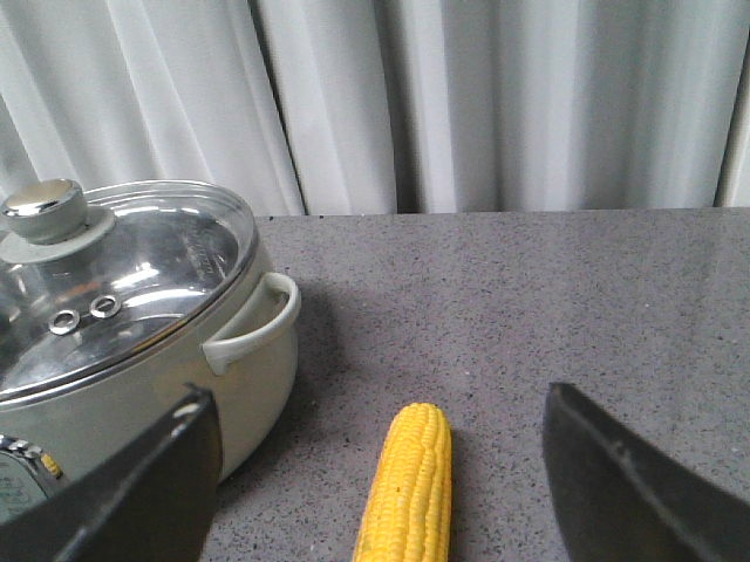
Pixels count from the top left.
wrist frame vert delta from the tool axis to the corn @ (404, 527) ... Down: 15.8 centimetres.
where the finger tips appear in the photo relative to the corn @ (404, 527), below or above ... Above.
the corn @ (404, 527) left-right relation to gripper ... Right.
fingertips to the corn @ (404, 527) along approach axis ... 13.2 centimetres.
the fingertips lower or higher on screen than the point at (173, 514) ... Higher.
